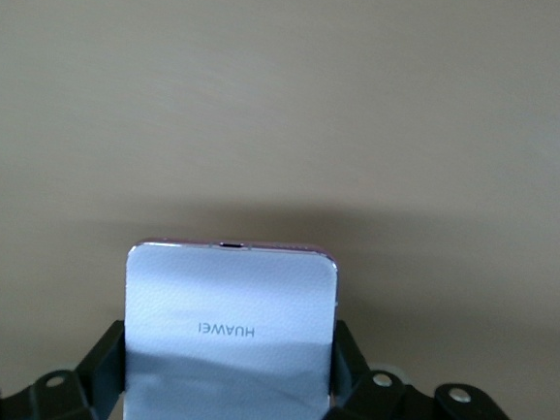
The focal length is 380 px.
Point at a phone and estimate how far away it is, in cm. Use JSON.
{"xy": [229, 320], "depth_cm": 13.3}
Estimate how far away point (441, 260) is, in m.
0.21
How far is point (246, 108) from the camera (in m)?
0.20
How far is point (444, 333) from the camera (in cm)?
21.0
